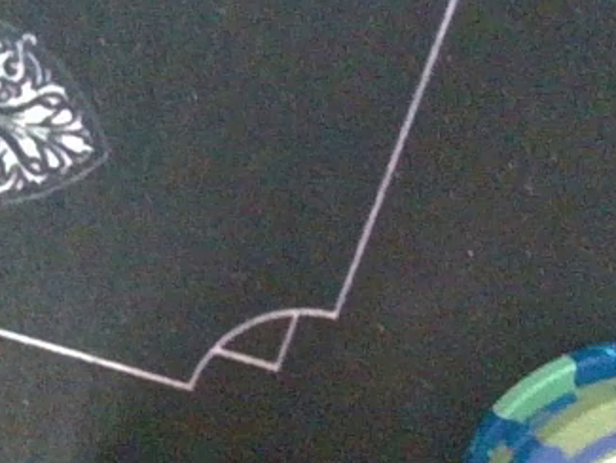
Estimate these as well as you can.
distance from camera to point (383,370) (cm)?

Maybe 9.2 cm.

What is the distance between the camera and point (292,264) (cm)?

It's roughly 8.8 cm from the lens.

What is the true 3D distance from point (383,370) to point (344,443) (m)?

They're about 0.011 m apart.

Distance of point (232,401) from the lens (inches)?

The depth is 3.6 in.

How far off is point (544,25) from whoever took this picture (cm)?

I'd say 8.6 cm.

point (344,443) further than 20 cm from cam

No

